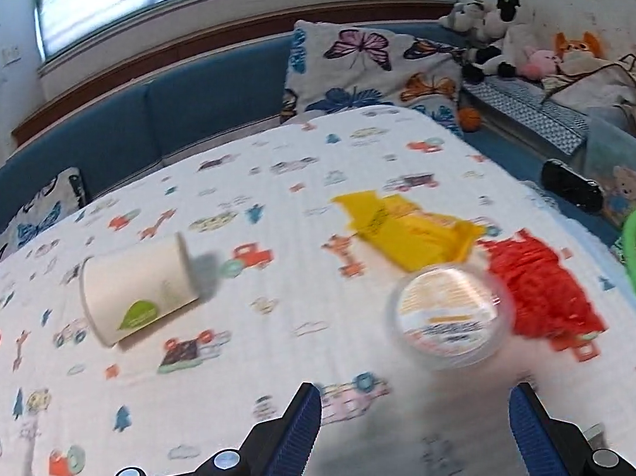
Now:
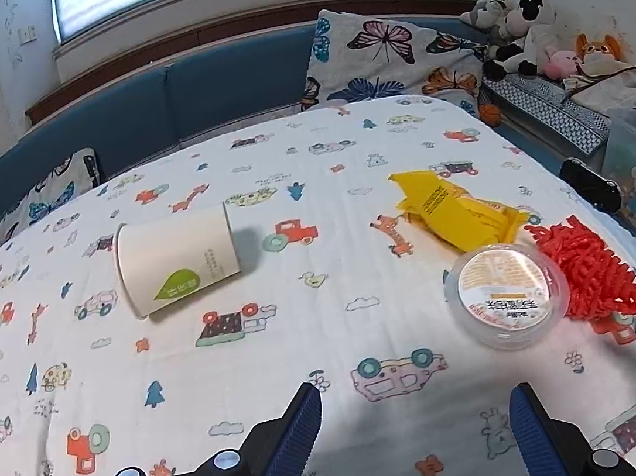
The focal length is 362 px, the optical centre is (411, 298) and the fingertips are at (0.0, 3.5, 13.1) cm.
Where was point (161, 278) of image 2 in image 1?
[123, 308]
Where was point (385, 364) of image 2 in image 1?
[329, 390]
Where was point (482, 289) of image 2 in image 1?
[421, 313]
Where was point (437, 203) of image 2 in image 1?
[381, 223]
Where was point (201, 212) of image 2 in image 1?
[158, 243]
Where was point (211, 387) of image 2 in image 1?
[171, 412]
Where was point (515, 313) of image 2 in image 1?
[455, 337]
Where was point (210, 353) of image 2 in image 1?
[170, 379]
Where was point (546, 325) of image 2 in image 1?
[488, 348]
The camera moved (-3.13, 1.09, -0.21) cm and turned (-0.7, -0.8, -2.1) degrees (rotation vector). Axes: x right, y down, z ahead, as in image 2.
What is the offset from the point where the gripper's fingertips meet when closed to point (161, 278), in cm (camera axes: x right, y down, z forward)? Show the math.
Same point in image 1: (123, 308)
Lens distortion: too large to triangulate
Depth by eye ≈ 19.0 cm
Right of the camera ≈ -15.9 cm
Down from the camera ≈ -1.3 cm
From the fingertips = (right, down, depth) - fingertips = (-15.9, -1.3, 19.0) - (0.0, 3.5, 13.1) = (-15.9, -4.8, 5.9) cm
Would closing now pinch that exact spot? no
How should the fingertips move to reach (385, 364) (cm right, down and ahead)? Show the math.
Same point in image 1: (329, 390)
Lens distortion: small
Corrected for the turn = (329, 390) rotated by (0.7, 0.8, 2.1) degrees = (331, 382)
Disparity in x = 331 - 385 = -54 px
Pixels from centre = 331 - 411 = -80 px
Depth = (focal length · move right - pixels from centre · move ahead) / disparity = (362 · (-3.13) - (-80) · (-0.21)) / (-54) = (-1133.06 - 16.8) / (-54) = -1149.86 / (-54) = 21.3 cm
Right of the camera = (x - centre x) · depth / focal length = (385 - 411) · 21.3 / 362 = -1.5 cm
Down from the camera = (y - centre y) · depth / focal length = (364 - 298) · 21.3 / 362 = 3.9 cm
From the fingertips = (right, down, depth) - fingertips = (-1.5, 3.9, 21.3) - (0.0, 3.5, 13.1) = (-1.5, 0.4, 8.2) cm
Would closing now pinch that exact spot? no
